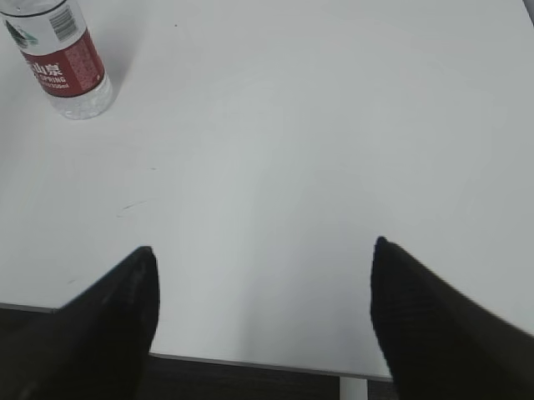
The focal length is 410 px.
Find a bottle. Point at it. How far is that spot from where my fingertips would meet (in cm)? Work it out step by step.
Where the fingertips would meet: at (264, 270), depth ≈ 12.1 cm
Bottle: at (62, 57), depth ≈ 36.0 cm
Ahead = object depth − fingertip depth = 36.0 − 12.1 = 23.9 cm
Right of the fingertips ≈ -17.8 cm
Down from the fingertips ≈ -13.6 cm
Straight-line distance = √(ahead² + right² + down²) = √(23.9² + (-17.8)² + (-13.6)²) = 32.8 cm
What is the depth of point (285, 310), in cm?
32.6
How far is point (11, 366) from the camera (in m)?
0.065
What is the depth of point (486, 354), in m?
0.067
